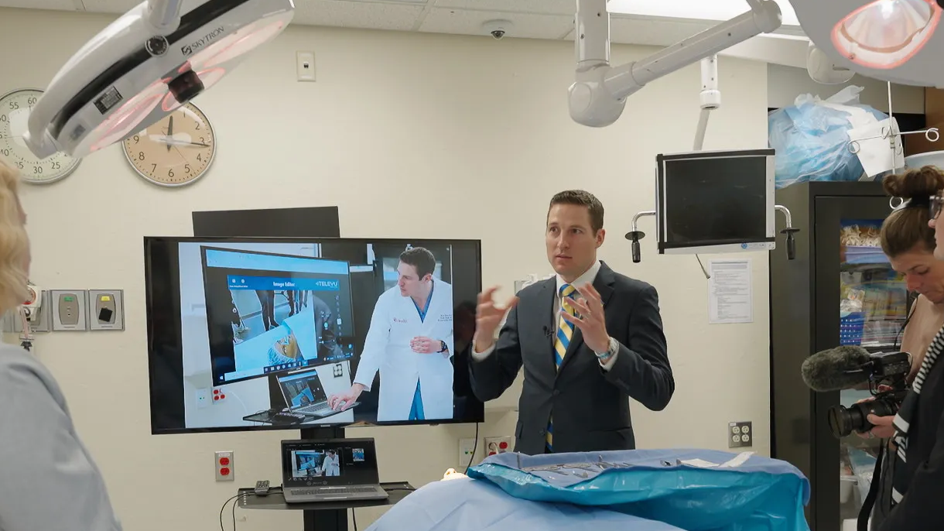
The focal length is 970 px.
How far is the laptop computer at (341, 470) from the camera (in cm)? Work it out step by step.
Edges: (282, 472), (377, 469)
Actual span ≈ 28.2 cm
Span in the image = √((377 - 282)² + (472 - 469)²) = 95 px
Depth = focal length · actual span / span in the image = 970 · 28.2 / 95 = 287.9 cm
